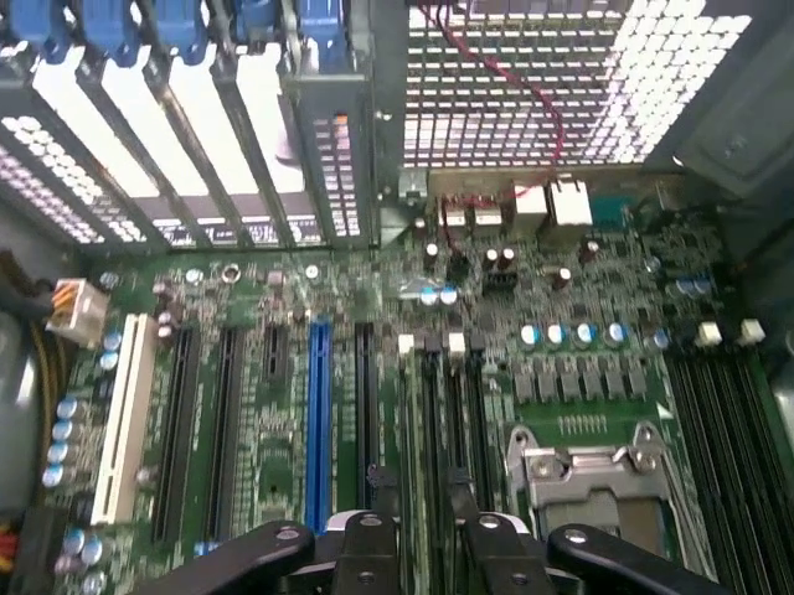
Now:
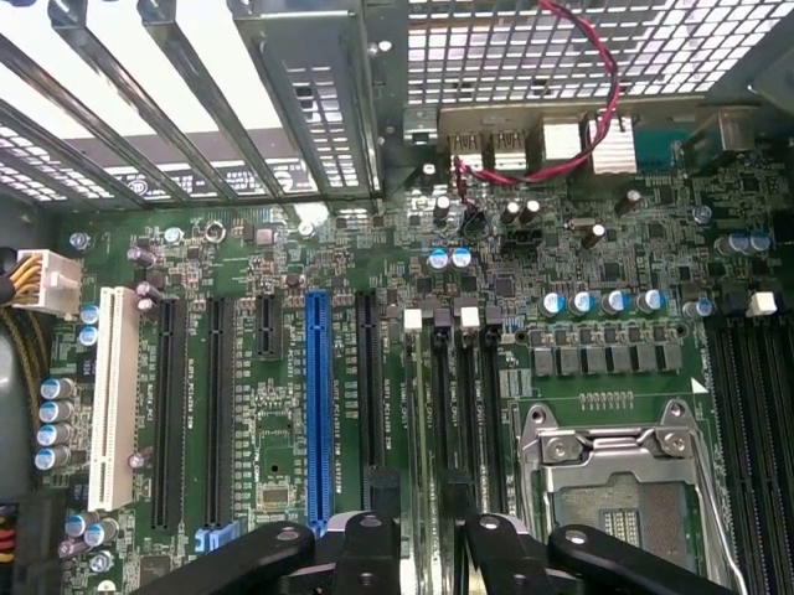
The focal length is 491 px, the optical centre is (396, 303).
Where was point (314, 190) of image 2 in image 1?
[320, 241]
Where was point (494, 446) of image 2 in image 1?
[481, 466]
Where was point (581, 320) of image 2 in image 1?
[555, 353]
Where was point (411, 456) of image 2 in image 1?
[404, 476]
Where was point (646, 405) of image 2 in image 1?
[619, 430]
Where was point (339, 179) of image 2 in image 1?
[344, 227]
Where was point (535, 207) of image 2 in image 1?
[510, 255]
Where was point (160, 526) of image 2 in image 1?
[159, 539]
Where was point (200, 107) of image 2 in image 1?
[239, 154]
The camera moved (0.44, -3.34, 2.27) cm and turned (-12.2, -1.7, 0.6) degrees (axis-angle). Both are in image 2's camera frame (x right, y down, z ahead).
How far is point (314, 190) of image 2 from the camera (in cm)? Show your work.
In image 1: (320, 241)
Lens distortion: small
With the camera's turn undone = (320, 241) rotated by (12.2, 1.7, -0.6) degrees = (330, 131)
Shift in y = 131 - 190 = -59 px
Pixels from centre = 131 - 303 = -172 px
Depth = (focal length * move down - pixels from centre * move ahead) / shift = (491 * (-3.34) - (-172) * 2.27) / (-59) = (-1639.94 - (-390.44)) / (-59) = -1249.5 / (-59) = 21.2 cm
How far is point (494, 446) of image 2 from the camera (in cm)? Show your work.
In image 1: (481, 466)
Lens distortion: small
With the camera's turn undone = (481, 466) rotated by (12.2, 1.7, -0.6) degrees = (493, 356)
Shift in y = 356 - 446 = -90 px
Pixels from centre = 356 - 303 = 53 px
Depth = (focal length * move down - pixels from centre * move ahead) / shift = (491 * (-3.34) - 53 * 2.27) / (-90) = (-1639.94 - 120.31) / (-90) = -1760.25 / (-90) = 19.6 cm
